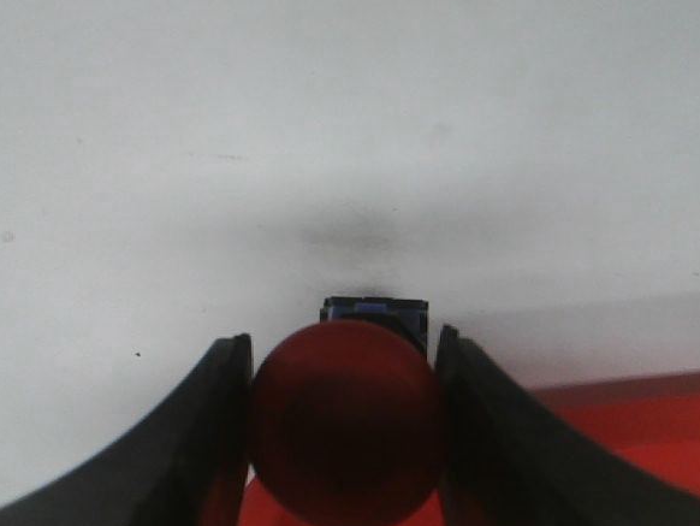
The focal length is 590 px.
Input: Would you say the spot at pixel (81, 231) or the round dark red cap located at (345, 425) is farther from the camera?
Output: spot at pixel (81, 231)
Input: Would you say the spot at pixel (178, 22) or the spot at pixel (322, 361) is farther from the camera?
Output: spot at pixel (178, 22)
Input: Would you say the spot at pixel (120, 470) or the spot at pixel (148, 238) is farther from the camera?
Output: spot at pixel (148, 238)
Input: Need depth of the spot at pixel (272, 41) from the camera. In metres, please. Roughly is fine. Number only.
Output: 0.22
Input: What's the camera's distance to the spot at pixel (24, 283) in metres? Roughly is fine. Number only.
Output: 0.21
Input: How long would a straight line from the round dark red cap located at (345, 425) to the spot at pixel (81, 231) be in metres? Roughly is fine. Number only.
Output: 0.15
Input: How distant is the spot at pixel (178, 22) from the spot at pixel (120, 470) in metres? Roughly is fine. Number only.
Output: 0.19
